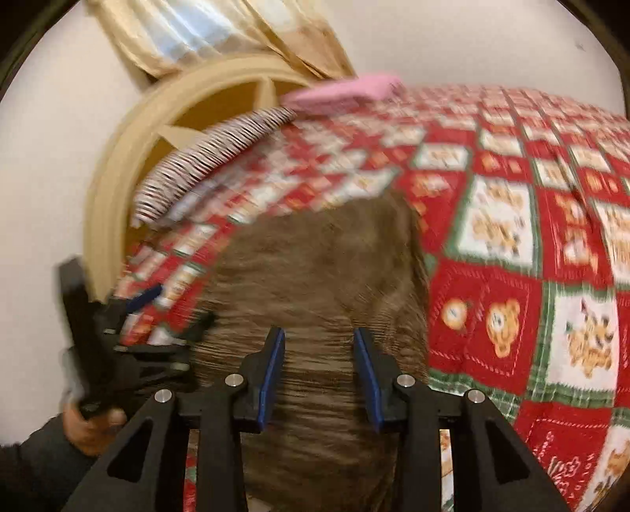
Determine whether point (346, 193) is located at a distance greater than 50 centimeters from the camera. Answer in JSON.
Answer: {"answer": false}
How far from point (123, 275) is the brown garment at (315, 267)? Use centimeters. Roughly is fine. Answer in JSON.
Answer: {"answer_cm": 64}
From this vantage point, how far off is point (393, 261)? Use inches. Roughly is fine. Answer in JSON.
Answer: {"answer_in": 6}
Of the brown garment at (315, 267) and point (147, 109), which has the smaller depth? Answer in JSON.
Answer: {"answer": "brown garment at (315, 267)"}
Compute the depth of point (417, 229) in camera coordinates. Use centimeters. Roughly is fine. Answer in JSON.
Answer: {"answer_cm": 18}
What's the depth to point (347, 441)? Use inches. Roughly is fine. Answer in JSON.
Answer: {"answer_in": 4}
